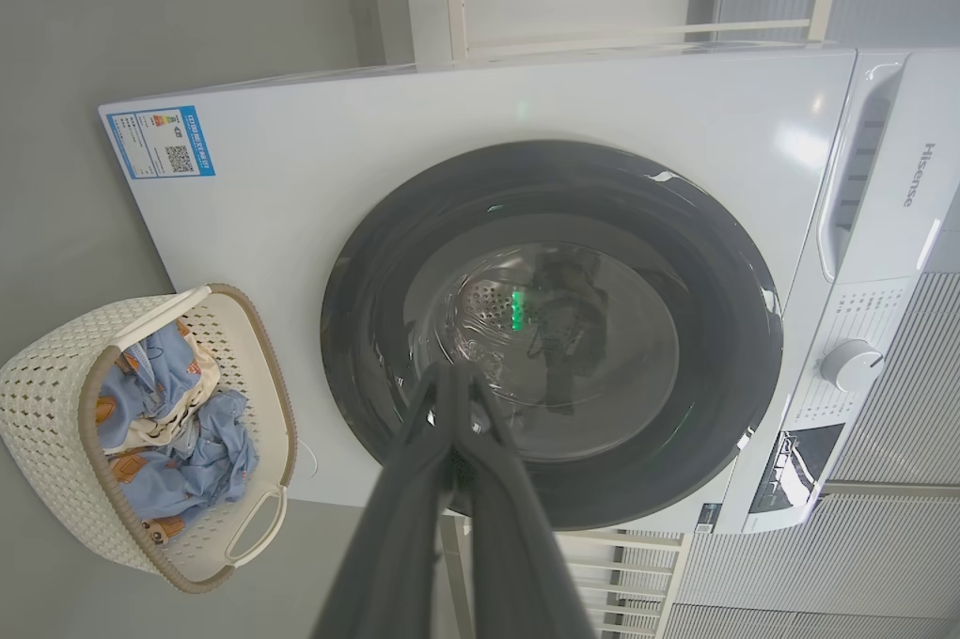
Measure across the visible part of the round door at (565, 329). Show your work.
Physical size ≈ 44.7 cm
Edges: (343, 247), (766, 405)
Size in the image = √((766 - 343)² + (405 - 247)²) = 452 px
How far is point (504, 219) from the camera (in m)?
0.430
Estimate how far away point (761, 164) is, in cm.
38.4
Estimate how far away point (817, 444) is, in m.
0.511
